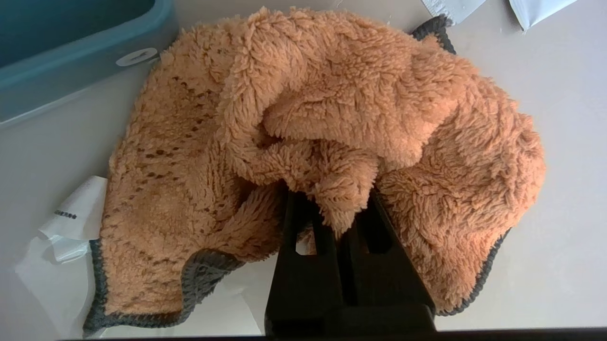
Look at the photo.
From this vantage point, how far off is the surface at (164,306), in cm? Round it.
About 17 cm
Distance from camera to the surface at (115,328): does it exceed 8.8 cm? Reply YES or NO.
YES
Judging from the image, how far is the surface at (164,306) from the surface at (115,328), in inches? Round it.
About 2 in
